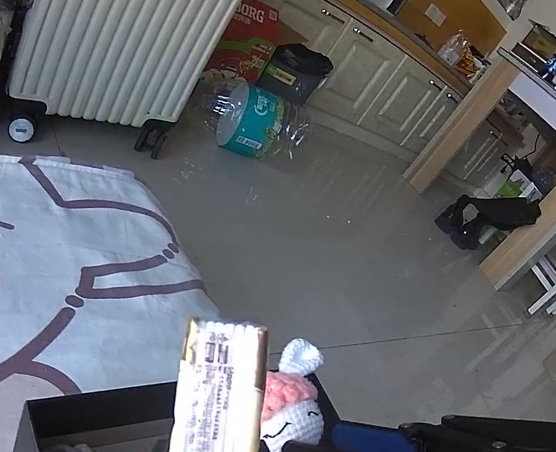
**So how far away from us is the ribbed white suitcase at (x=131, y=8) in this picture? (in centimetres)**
71 cm

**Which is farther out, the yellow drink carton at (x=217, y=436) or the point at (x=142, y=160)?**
the point at (x=142, y=160)

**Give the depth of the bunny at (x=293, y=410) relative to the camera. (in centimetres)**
25 cm

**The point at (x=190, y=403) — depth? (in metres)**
0.12 m

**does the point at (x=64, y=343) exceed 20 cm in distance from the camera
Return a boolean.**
true

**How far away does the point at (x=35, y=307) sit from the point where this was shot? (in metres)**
0.30 m

